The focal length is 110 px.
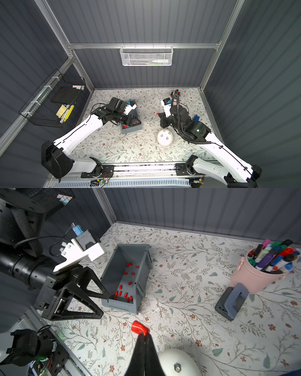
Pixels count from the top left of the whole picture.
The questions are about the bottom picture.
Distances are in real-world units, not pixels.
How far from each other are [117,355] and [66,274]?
30.5 cm

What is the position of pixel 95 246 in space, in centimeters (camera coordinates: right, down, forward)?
(-9.0, -5.5, 18.7)

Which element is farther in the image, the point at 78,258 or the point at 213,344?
the point at 213,344

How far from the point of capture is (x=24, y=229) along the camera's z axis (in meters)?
0.161

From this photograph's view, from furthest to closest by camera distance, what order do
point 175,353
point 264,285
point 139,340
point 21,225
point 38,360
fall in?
point 38,360
point 264,285
point 175,353
point 21,225
point 139,340

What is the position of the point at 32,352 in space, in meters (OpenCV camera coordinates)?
(-0.360, 0.213, 0.333)

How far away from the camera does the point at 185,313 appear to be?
378 mm

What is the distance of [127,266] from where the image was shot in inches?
21.47

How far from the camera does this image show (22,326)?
20.51 inches

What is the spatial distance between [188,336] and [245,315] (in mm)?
189

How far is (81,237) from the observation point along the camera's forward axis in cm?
18.6

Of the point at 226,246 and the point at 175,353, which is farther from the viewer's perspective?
the point at 226,246

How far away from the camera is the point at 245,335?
30.9cm

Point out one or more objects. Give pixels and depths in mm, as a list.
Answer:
- grey bin (112,272): 448 mm

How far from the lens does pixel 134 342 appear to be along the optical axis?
0.370 metres

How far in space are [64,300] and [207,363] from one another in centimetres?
38.4

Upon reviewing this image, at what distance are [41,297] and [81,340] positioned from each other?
323mm

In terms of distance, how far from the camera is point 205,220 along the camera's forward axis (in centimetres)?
52.1
